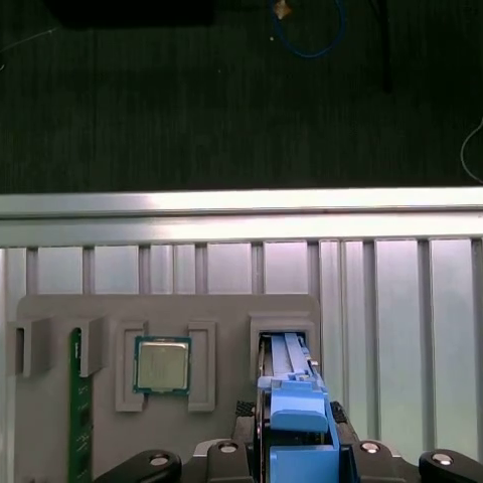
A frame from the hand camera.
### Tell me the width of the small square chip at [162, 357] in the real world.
Around 35 millimeters.

